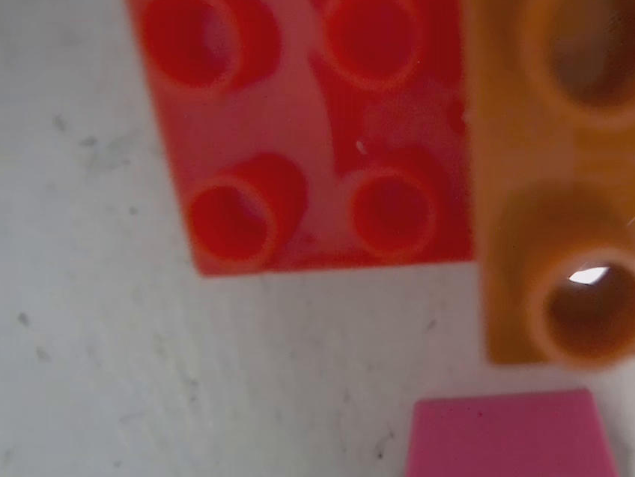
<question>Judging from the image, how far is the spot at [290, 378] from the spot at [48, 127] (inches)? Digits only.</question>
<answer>2.0</answer>
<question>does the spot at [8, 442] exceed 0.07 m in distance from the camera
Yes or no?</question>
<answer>yes</answer>
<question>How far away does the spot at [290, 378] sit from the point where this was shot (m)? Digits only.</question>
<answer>0.094</answer>
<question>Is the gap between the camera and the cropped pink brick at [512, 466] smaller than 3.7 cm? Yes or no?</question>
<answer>no</answer>
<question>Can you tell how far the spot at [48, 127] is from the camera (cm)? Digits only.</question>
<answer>8.6</answer>
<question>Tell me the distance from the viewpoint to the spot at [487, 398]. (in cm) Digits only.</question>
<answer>8.8</answer>
